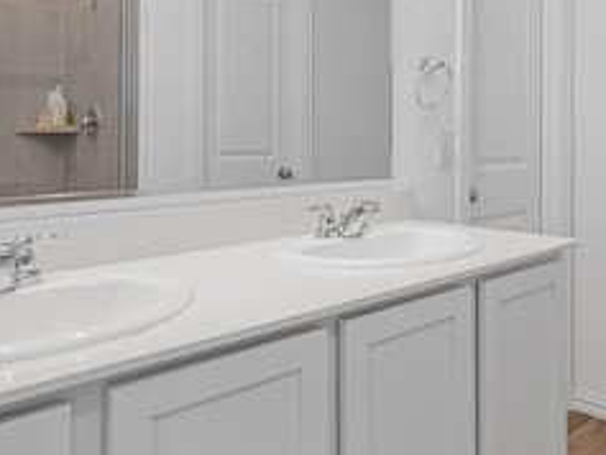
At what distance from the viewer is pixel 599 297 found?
2.72 meters

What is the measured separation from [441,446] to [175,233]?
0.71 metres

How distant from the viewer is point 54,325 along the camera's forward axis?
1294 mm

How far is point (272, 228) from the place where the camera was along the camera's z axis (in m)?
1.77

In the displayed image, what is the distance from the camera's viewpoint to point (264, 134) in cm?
178

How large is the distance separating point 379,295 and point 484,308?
0.34 m

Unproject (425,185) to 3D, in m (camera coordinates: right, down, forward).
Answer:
(0.40, -0.14, 2.15)

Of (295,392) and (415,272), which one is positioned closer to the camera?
(295,392)

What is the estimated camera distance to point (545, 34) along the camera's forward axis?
2649mm

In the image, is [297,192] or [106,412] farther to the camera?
[297,192]

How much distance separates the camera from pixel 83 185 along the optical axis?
1487mm

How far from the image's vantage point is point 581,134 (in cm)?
270

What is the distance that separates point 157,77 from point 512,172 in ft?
4.96

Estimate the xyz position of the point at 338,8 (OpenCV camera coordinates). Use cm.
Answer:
(11, -62, 187)

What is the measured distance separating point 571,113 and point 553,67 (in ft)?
0.69

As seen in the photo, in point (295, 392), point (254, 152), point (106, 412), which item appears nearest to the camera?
point (106, 412)

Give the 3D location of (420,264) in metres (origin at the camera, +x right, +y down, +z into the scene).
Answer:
(0.25, 0.07, 1.43)

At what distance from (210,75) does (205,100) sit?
0.20 ft

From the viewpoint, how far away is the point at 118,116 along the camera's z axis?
152 cm

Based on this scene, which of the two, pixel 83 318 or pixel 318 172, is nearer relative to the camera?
pixel 83 318

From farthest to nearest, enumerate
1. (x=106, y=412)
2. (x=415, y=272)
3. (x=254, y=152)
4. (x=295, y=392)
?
(x=254, y=152) > (x=415, y=272) > (x=295, y=392) > (x=106, y=412)

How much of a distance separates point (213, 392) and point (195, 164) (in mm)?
732

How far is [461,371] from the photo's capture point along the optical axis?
4.62ft
